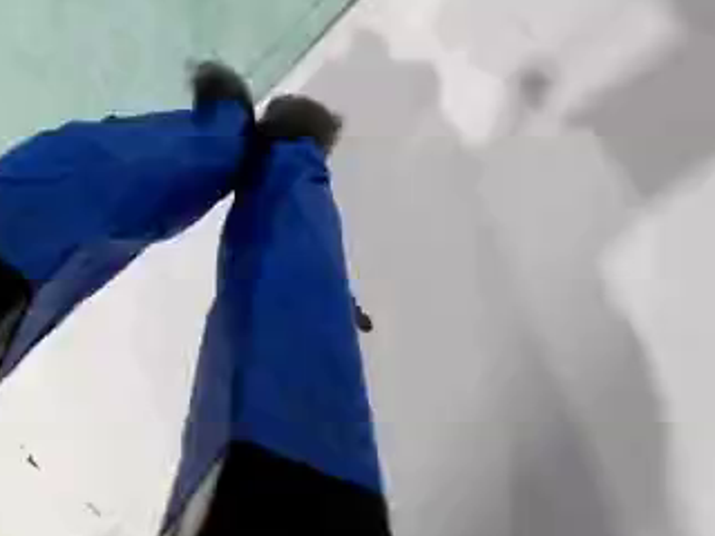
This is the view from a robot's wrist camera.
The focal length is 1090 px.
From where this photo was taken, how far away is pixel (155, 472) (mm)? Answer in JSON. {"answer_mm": 231}
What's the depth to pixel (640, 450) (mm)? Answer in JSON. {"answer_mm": 186}
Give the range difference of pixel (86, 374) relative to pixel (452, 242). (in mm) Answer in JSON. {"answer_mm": 41}
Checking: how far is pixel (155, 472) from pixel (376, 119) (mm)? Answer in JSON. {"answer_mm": 90}
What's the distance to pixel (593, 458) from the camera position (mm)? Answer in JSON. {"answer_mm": 190}
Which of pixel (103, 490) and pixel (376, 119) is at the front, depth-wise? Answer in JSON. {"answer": "pixel (376, 119)"}
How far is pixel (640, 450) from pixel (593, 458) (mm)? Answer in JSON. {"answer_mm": 8}
